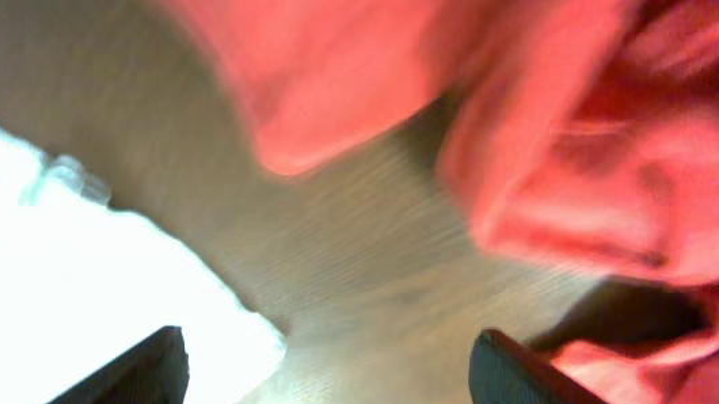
quick q: pixel (27, 300) under 0.42m from the cam? Answer in JSON. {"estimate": true}
What is the true 3D distance from pixel (642, 164) to pixel (27, 300), in m? Answer in JSON. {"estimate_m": 0.326}
For the log: distance between pixel (570, 346) and pixel (295, 201), in m? Answer in JSON. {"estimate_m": 0.151}
Depth to pixel (65, 343), please. Give it in m. Answer in JSON. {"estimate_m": 0.270}
From the camera's point of view, is pixel (570, 346) more than 0.4m away? Answer in JSON. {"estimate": false}
Judging from the image, how far is pixel (221, 244) from pixel (257, 39), in m? Answer in JSON. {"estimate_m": 0.110}
Pixel (257, 39) is how far from the camera, in m? Answer in JSON. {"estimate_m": 0.163}
